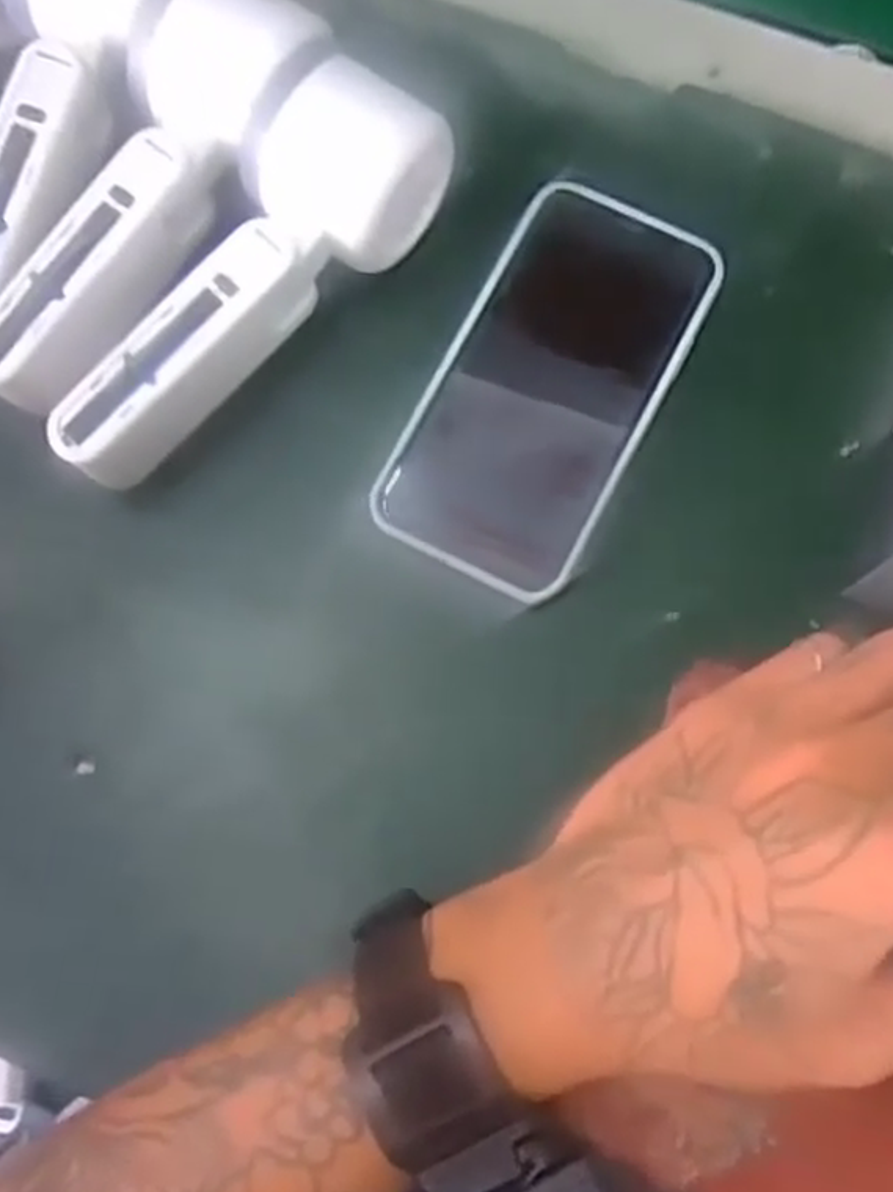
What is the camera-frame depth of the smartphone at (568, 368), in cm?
38.5
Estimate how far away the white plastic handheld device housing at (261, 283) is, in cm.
36.6
